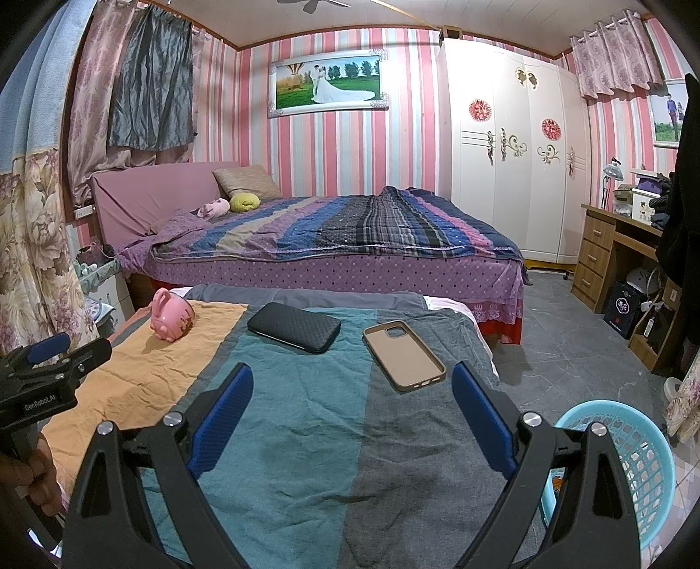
### depth of the surface at (309, 170)
Use feet. No need to be exact.
That's 9 feet.

### depth of the surface at (290, 216)
Use feet. No need to be exact.
That's 5 feet.

### depth of the surface at (524, 303)
Use feet. No need to be exact.
That's 5 feet.

### depth of the surface at (166, 120)
Use feet. No need to be exact.
That's 5 feet.

### Between the surface at (428, 463) and the surface at (524, 303), how far is it? Use feet. No need to be exact.
6 feet

### Is the surface at (428, 463) nearer than 1 foot to the camera or not? Return a boolean.
True

